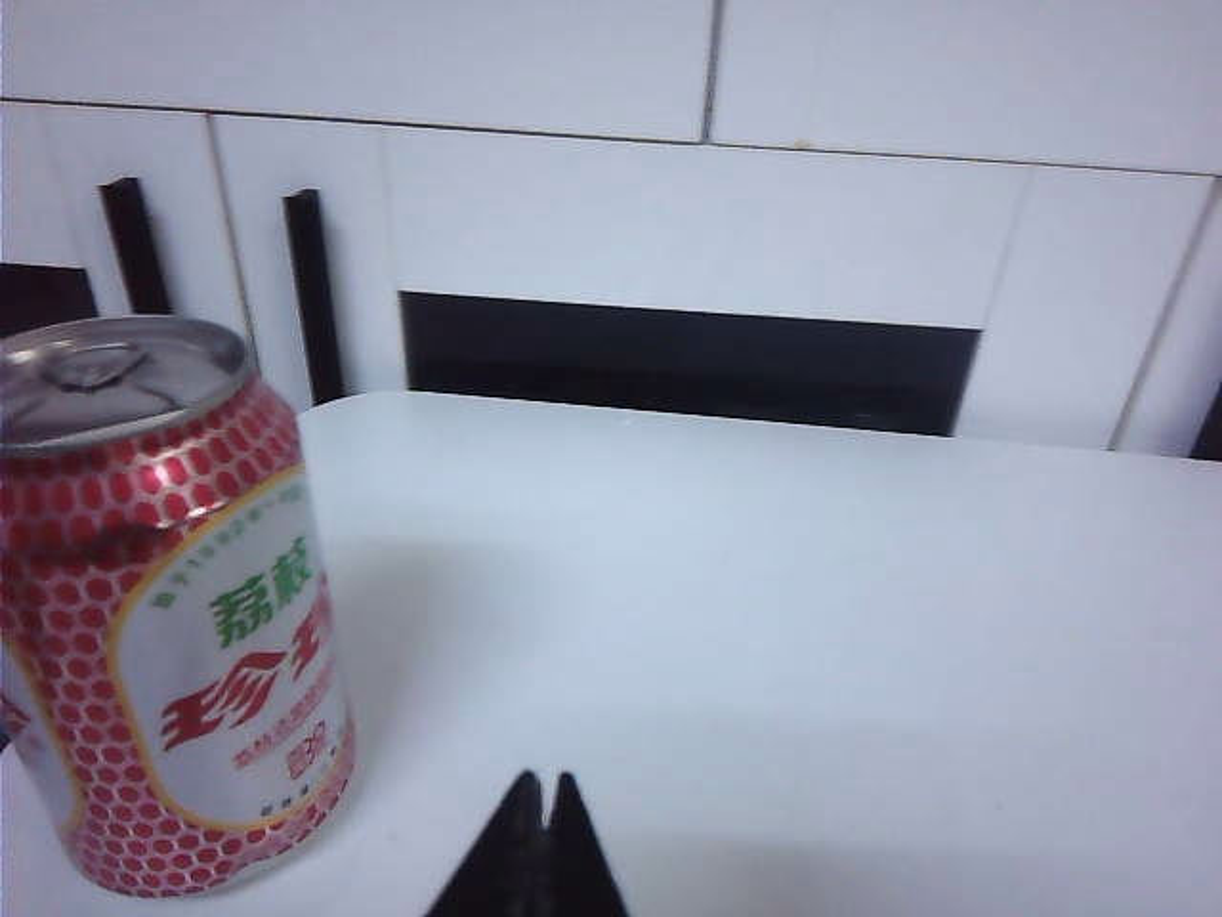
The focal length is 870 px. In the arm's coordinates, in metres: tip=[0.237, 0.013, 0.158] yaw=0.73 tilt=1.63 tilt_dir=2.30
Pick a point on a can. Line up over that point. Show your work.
Can: pixel (174, 612)
Going straight down, the gripper lands: below the picture
Error right in the picture ~ -0.069 m
Error up in the picture ~ 0.051 m
Picture right, in the arm's axes = (cos(yaw), sin(yaw)) = (cos(0.73), sin(0.73)) = (0.745, 0.667)
Picture up, in the arm's axes = (-sin(yaw), cos(yaw)) = (-0.667, 0.745)
Move = error right * picture right + error up * picture up = -0.069 * (0.745, 0.667) + 0.051 * (-0.667, 0.745) = (-0.085, -0.008) m
Target = tip + move = (0.237, 0.013) + (-0.085, -0.008) = (0.152, 0.005) m
Length of the move = sqrt((-0.085)**2 + (-0.008)**2) = 0.085 m
Lined up to begin with (within 0.02 m)? 0.085 >= 0.02, so no
